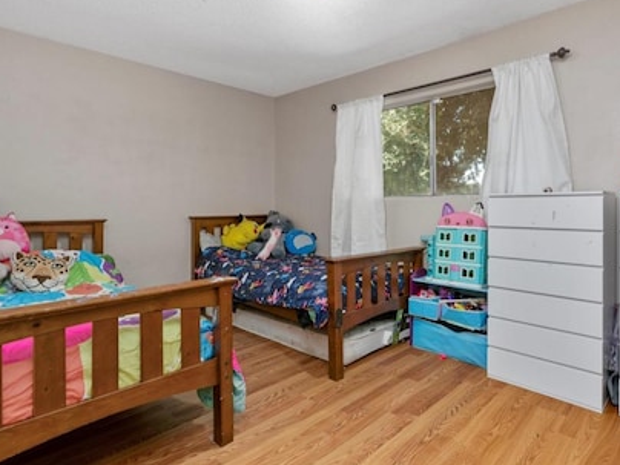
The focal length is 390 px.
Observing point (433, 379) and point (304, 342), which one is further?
point (304, 342)

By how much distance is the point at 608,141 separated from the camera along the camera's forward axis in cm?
219

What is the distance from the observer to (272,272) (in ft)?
9.65

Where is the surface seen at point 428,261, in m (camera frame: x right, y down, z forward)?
(0.89, 0.20, 2.87)

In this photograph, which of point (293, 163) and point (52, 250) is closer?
point (52, 250)

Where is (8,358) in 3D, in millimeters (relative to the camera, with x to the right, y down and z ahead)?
(-943, 388, 1275)

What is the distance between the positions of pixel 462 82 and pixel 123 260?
9.84 ft

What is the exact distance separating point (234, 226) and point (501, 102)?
2.50m

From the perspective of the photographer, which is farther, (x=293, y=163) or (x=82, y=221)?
(x=293, y=163)

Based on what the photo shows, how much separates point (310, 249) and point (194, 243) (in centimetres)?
108

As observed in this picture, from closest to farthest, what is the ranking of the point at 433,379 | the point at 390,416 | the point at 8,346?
the point at 8,346, the point at 390,416, the point at 433,379

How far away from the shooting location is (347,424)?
1868 mm

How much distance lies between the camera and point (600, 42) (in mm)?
2159

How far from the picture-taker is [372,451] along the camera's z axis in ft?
5.46

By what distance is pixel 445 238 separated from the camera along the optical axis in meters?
2.68

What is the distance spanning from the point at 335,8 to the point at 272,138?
209cm

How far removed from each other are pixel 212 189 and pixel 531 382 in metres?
2.95

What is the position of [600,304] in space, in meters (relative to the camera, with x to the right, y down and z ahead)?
(1.45, 0.35, 1.93)

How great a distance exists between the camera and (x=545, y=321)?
2109 millimetres

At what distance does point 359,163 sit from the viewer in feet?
11.1

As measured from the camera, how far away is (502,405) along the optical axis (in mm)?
2017

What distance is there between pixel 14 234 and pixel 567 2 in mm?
3624

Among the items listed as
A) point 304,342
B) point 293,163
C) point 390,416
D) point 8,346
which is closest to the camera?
point 8,346
